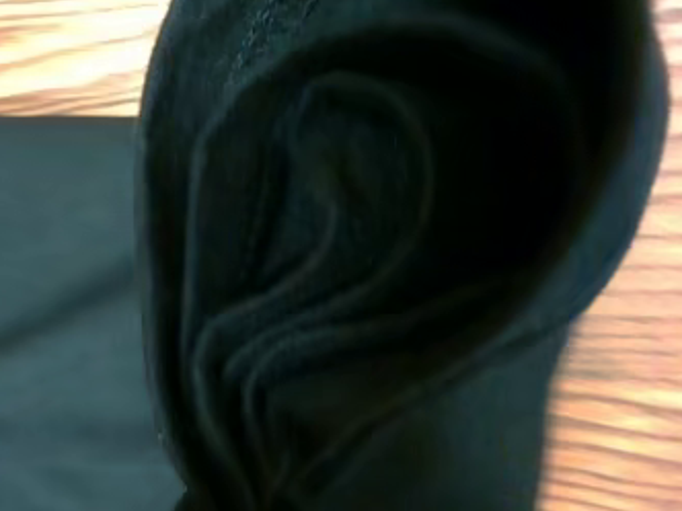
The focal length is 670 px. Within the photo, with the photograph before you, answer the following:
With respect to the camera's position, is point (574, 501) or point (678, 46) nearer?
point (678, 46)

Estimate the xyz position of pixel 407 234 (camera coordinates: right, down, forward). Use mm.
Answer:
(21, -7, 230)

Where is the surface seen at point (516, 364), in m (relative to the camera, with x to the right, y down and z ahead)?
(0.059, 0.038, 0.239)

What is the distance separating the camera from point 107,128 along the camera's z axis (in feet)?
0.763

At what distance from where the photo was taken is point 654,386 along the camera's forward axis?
0.776ft

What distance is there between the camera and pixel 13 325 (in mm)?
236

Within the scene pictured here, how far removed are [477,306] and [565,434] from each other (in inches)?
2.13

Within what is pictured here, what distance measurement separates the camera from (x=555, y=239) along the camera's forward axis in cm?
23.5

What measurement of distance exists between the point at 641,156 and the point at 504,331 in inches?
2.72

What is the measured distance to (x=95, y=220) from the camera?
0.235m

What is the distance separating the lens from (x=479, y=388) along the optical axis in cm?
23.9

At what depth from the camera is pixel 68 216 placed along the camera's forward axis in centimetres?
23.4

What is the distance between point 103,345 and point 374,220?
0.109 meters

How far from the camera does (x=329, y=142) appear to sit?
232 millimetres

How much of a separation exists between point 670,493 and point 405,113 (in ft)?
0.514

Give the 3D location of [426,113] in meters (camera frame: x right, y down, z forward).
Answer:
(0.027, -0.047, 0.232)

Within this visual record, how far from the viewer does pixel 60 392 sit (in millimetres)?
239

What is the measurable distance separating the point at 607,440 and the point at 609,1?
143 millimetres

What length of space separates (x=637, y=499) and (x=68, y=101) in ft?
0.801
